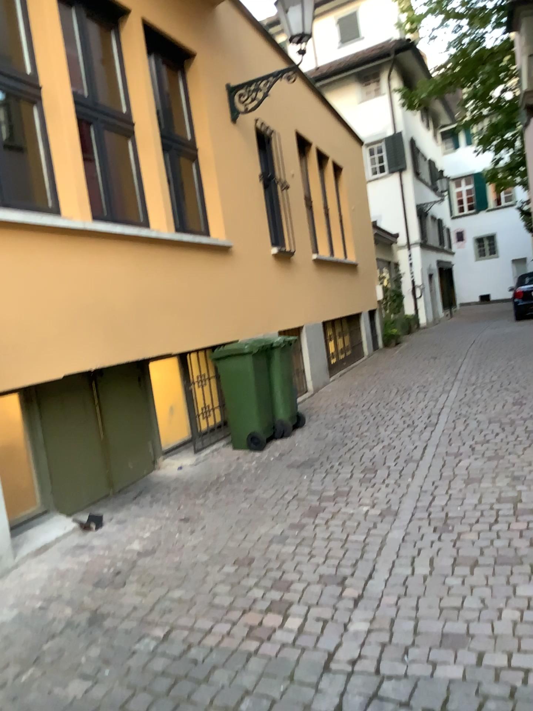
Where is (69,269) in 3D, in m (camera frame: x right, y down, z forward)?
(-1.38, -0.55, 4.14)

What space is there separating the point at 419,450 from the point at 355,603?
237 centimetres

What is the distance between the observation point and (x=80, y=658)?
2.40m

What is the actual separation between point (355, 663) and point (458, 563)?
2.86 feet

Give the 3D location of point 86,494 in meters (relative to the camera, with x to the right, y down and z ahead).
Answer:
(-1.37, 1.12, 4.50)

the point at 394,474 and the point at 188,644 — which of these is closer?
the point at 188,644

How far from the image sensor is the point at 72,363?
4082mm

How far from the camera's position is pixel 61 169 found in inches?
173

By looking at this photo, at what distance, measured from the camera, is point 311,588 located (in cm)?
280

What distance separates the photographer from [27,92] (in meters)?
4.20

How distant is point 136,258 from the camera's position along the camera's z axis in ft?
16.0

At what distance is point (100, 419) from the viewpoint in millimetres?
4730

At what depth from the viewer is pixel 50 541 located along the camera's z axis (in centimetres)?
370

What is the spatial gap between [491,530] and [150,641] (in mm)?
1832

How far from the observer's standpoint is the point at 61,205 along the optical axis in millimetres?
4371

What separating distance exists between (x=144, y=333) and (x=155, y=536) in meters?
1.81

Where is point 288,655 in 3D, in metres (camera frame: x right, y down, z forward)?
(0.09, 1.20, 2.30)

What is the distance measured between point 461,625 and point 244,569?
115 centimetres

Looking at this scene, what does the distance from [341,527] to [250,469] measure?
4.88ft
